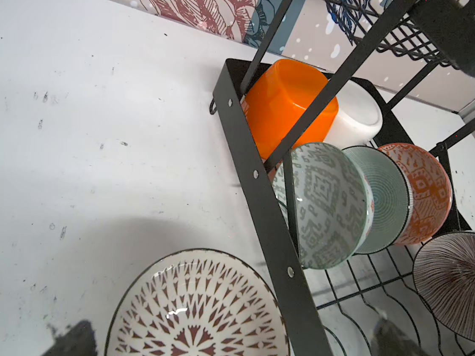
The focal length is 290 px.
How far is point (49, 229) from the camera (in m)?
0.251
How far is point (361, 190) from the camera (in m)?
0.287
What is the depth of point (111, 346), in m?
0.167
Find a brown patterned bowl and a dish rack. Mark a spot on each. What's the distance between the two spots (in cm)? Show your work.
Brown patterned bowl: at (198, 345), depth ≈ 21.5 cm
Dish rack: at (452, 19), depth ≈ 14.4 cm
Difference across the image ≈ 23.8 cm
Depth difference = 21.5 − 14.4 = 7.1 cm
Total distance = √(difference across the image² + depth difference²) = √(23.8² + 7.1²) = 24.8 cm
